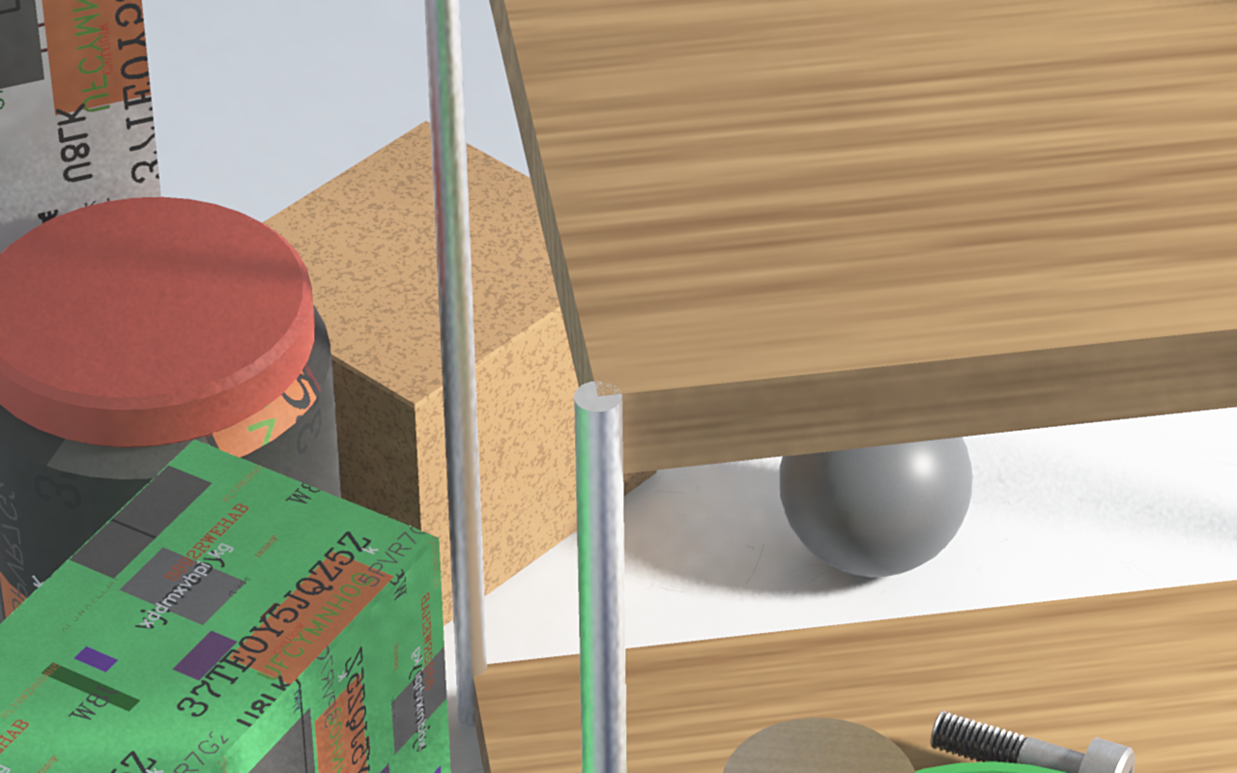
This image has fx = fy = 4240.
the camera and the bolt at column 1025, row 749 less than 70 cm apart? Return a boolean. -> false
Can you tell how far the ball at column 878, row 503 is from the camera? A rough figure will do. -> That's 110 cm.
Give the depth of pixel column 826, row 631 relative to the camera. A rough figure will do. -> 109 cm.
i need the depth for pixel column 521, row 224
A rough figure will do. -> Approximately 112 cm.
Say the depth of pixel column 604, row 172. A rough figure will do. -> The depth is 76 cm.
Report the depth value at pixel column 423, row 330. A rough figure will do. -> 108 cm or so.
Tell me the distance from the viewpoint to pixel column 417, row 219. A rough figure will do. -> I'd estimate 112 cm.
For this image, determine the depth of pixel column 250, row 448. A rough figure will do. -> Roughly 99 cm from the viewpoint.
